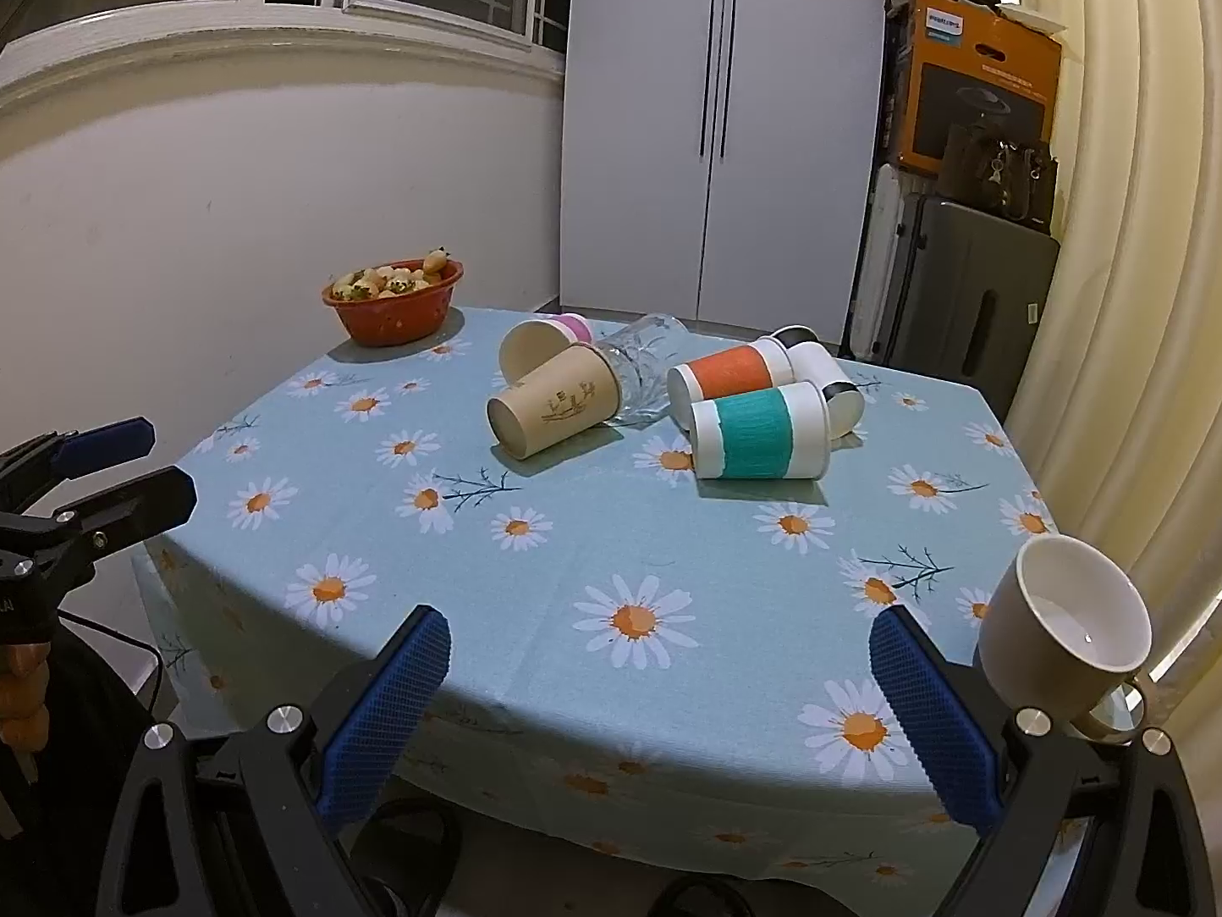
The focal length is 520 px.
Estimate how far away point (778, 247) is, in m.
1.53
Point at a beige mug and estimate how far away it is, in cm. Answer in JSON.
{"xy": [1067, 623], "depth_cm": 23.5}
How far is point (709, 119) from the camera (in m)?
1.34
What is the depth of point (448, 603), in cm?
26.9
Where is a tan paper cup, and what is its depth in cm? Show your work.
Location: (569, 394)
Endpoints: (497, 439), (609, 369)
Apparent size = √((609 - 497)² + (439 - 369)²) = 132 px
Real size ≈ 10.0 cm
Depth = focal length × real size / apparent size = 520 × 10.0 / 132 = 39.4 cm
